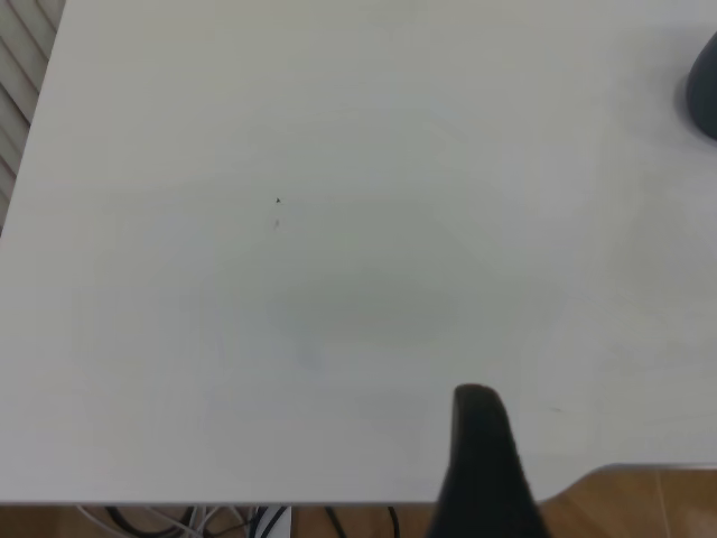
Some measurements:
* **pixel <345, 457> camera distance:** 45.7 centimetres
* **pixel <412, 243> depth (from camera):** 52.9 centimetres
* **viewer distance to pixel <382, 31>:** 62.8 centimetres
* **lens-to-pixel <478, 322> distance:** 49.8 centimetres
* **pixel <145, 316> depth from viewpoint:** 50.7 centimetres
